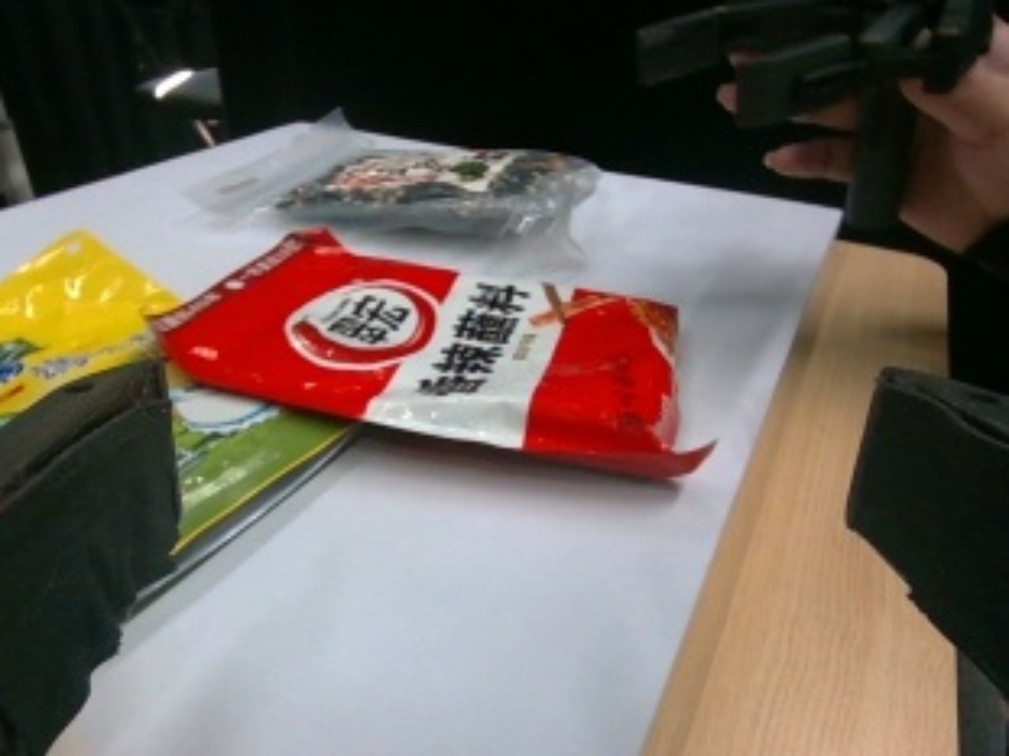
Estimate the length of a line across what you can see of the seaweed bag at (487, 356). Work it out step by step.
Physical size ≈ 21.0 cm
Edge pixels: (202, 295), (675, 397)
Size in pixels = √((675 - 202)² + (397 - 295)²) = 484 px
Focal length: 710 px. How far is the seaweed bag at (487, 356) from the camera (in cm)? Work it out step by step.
Distance from the camera = focal length · physical size / size in pixels = 710 · 21.0 / 484 = 30.8 cm
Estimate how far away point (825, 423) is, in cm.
32.0
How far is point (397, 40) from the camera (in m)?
1.19
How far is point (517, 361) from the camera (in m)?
0.29
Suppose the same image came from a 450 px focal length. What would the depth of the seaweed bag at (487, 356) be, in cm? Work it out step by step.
Distance from the camera = focal length · physical size / size in pixels = 450 · 21.0 / 484 = 19.5 cm
